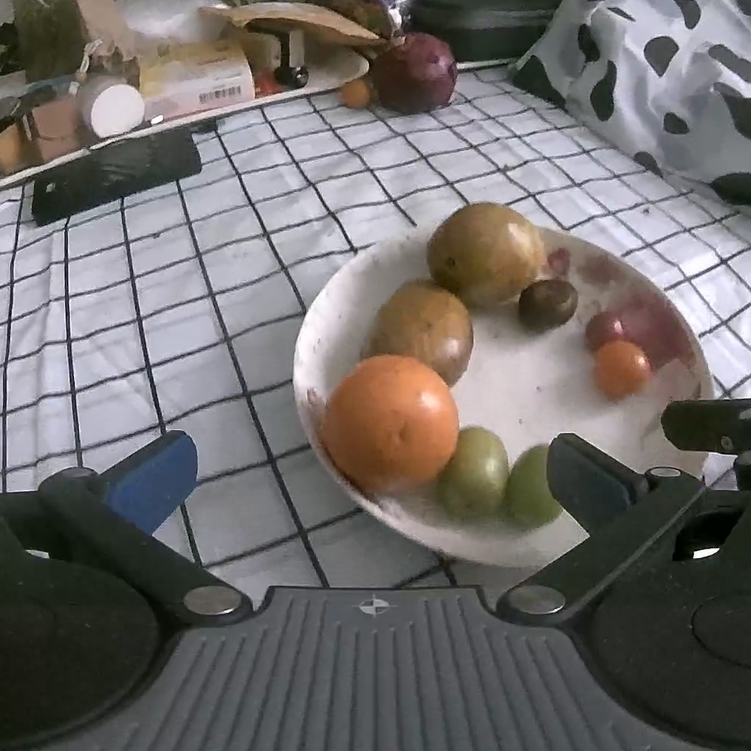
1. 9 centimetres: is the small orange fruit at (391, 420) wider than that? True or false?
false
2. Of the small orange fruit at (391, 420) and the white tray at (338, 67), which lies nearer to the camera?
the small orange fruit
